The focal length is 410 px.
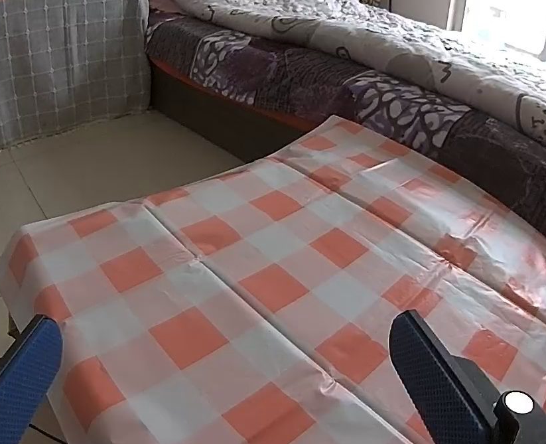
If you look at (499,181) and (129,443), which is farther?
(499,181)

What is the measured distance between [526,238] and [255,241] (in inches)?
16.90

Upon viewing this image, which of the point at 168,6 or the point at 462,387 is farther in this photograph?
the point at 168,6

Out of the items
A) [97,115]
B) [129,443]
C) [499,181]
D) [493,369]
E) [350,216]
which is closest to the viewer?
[129,443]

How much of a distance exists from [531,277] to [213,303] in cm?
42.5

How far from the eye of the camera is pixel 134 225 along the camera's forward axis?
0.49 m

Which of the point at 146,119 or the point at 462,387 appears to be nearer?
the point at 462,387

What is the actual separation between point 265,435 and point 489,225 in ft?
1.52

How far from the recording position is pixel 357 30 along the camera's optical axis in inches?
37.24

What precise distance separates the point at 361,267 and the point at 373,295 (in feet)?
0.15

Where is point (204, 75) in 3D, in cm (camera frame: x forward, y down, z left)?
(116.2, -44.0, 20.1)

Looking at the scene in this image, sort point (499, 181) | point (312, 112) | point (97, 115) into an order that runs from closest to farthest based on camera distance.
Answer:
point (499, 181) < point (312, 112) < point (97, 115)

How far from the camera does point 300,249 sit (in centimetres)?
48.7

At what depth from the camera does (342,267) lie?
472 mm

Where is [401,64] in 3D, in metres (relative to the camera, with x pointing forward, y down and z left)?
(0.851, -0.353, -0.300)

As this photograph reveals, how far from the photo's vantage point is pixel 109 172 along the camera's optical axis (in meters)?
1.11

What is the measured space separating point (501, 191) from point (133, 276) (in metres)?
0.61

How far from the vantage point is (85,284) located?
0.40 metres

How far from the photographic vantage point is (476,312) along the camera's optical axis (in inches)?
16.69

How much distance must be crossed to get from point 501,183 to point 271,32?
0.77 m

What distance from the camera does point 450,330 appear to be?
40.2cm

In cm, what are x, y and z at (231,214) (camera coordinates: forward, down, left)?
(53.1, -1.0, 5.4)

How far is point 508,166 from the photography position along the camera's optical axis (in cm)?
63.8
